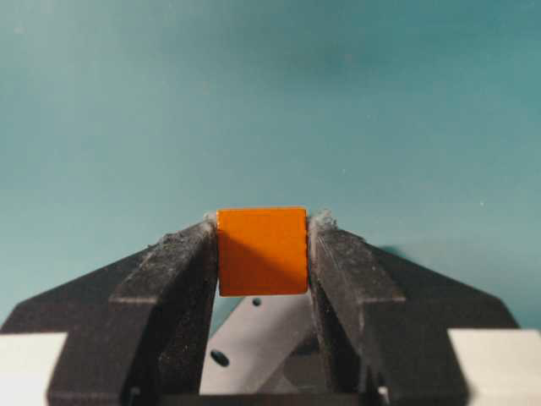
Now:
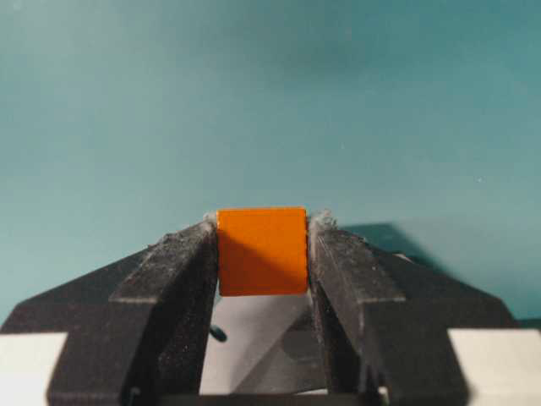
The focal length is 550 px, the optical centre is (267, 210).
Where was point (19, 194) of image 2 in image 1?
[19, 218]
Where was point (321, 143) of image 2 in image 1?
[321, 165]
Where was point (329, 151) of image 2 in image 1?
[328, 173]
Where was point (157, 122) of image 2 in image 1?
[156, 145]
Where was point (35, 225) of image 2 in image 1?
[35, 249]
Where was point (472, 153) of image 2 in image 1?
[472, 174]
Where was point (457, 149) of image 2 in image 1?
[457, 170]
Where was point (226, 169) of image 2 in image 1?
[226, 192]
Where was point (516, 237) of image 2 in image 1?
[516, 257]
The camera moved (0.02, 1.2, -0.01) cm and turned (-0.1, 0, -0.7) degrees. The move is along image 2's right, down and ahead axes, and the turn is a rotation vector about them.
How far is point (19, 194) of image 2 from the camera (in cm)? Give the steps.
Match in image 1: (19, 218)
Lens distortion: small
Corrected for the turn = (19, 218) rotated by (0.1, 0, 0.7) degrees = (19, 214)
Shift in y = 214 - 194 = 20 px
Pixels from centre = 214 - 210 = 4 px
Depth = (focal length * move down - pixels from centre * move ahead) / shift = (550 * 1.2 - 4 * (-0.01)) / 20 = (660 - (-0.04)) / 20 = 660.04 / 20 = 33.0 cm
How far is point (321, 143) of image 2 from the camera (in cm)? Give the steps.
Match in image 1: (321, 165)
Lens distortion: small
Corrected for the turn = (321, 165) rotated by (0.1, 0, 0.7) degrees = (322, 165)
Shift in y = 165 - 143 = 22 px
Pixels from centre = 165 - 210 = -45 px
Depth = (focal length * move down - pixels from centre * move ahead) / shift = (550 * 1.2 - (-45) * (-0.01)) / 22 = (660 - 0.45) / 22 = 659.55 / 22 = 30.0 cm
